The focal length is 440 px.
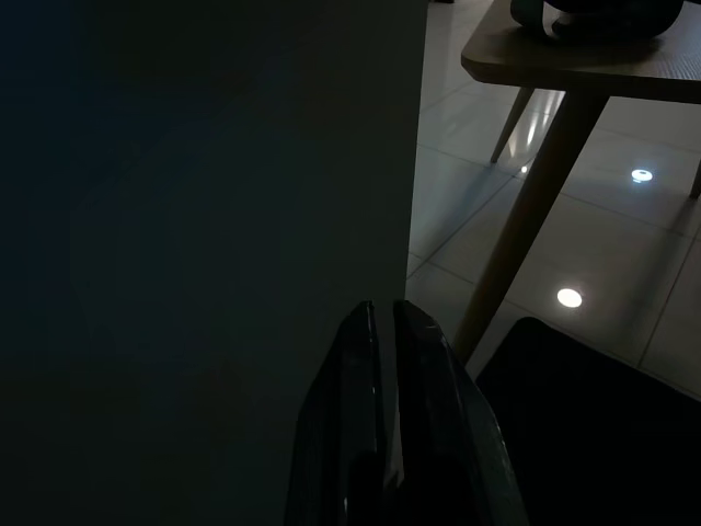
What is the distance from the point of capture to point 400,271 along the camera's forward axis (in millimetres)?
452

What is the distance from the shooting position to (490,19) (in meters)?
0.55

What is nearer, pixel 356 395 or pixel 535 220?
pixel 356 395

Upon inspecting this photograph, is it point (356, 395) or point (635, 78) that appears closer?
point (356, 395)

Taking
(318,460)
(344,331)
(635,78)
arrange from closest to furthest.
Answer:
(318,460) < (344,331) < (635,78)

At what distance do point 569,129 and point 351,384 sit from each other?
0.57m

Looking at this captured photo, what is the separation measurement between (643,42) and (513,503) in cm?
55.9

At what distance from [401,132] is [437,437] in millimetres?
304

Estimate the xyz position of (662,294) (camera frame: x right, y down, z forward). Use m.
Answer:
(0.797, 0.079, 1.114)

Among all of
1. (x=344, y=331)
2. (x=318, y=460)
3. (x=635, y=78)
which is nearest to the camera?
(x=318, y=460)

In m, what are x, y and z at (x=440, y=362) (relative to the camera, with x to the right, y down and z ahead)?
(0.017, 0.019, 0.083)

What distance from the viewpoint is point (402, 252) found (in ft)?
1.44

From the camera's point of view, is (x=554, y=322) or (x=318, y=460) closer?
(x=318, y=460)

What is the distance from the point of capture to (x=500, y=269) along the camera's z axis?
687 mm

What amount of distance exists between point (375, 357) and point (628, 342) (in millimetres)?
1121

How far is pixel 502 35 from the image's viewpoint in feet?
1.66

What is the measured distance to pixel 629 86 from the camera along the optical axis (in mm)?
420

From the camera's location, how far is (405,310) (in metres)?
0.10

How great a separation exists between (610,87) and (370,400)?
47.4 centimetres

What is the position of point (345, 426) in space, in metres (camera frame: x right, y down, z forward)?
(-0.001, 0.026, 0.071)

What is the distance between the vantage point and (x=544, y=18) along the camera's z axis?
471 mm

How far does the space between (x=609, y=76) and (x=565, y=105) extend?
104 mm

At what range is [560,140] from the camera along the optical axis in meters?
0.56
